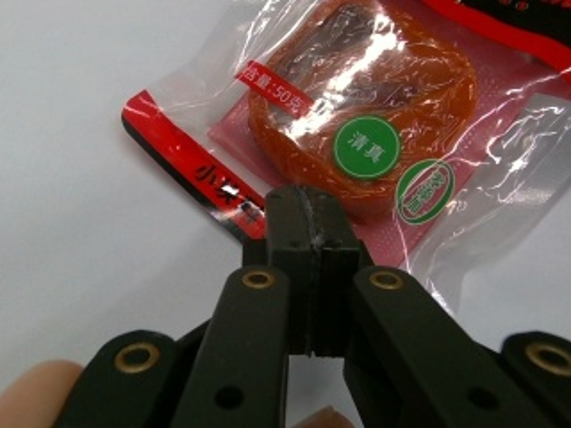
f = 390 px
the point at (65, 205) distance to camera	0.110 m
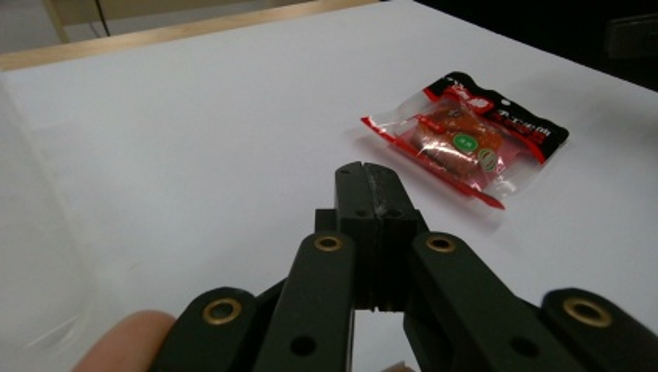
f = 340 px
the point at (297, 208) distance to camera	0.210 m
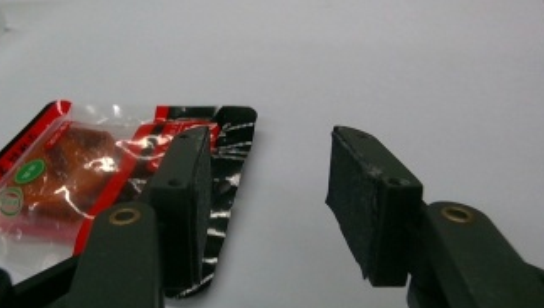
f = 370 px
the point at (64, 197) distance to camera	0.179 m
